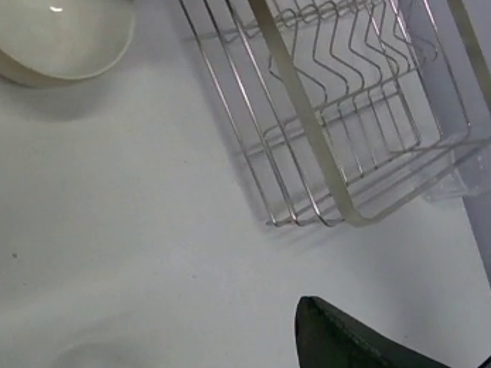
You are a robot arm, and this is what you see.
Q: If only the right half of the picture were kept, would the part of the bowl at (44, 30) be cropped out?
A: Yes
Q: Mirror this picture across its horizontal midline: is the bowl at (44, 30) now right or left of centre?
A: Left
